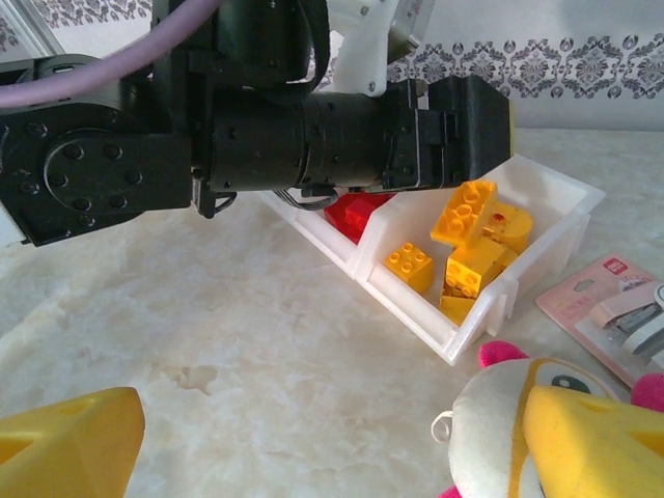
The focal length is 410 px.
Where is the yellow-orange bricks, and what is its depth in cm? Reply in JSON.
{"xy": [409, 266], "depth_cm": 36.2}
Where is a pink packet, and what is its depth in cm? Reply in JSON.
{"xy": [612, 300], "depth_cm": 32.2}
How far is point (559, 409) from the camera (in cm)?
8.2
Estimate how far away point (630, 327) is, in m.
0.31
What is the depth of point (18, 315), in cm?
49.3
